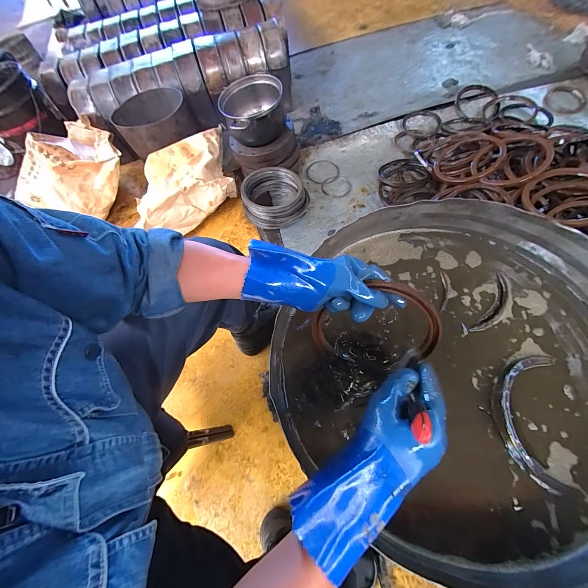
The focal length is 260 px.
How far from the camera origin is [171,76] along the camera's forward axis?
1.112 metres

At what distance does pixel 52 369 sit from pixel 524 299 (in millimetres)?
689

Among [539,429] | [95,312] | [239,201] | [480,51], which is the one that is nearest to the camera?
[95,312]

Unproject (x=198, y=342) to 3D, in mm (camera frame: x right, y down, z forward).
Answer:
(-176, 89, 486)

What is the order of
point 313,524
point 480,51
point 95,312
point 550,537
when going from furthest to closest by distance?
point 480,51 > point 550,537 > point 95,312 > point 313,524

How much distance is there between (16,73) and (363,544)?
210.0 cm

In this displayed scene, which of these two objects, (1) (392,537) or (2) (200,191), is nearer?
(1) (392,537)

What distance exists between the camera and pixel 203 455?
2.307ft

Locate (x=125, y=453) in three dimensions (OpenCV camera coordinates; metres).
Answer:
(-0.150, 0.141, 0.233)

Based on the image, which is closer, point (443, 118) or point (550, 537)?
point (550, 537)

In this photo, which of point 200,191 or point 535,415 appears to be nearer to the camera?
point 535,415

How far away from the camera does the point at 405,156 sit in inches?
40.78

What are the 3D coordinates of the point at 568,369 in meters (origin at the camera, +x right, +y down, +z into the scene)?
(0.455, 0.125, 0.434)

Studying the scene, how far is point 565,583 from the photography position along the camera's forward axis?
307 mm

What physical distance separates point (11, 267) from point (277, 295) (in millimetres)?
251

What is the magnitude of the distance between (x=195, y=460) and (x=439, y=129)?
1.456 metres

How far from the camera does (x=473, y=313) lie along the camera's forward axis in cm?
48.5

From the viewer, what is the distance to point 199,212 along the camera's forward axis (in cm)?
96.9

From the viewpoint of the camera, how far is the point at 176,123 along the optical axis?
0.975 metres

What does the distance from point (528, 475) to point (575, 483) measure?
6.0cm

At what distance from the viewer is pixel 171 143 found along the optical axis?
976 millimetres

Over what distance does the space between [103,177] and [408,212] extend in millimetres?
1110

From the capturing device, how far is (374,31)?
5.268 ft
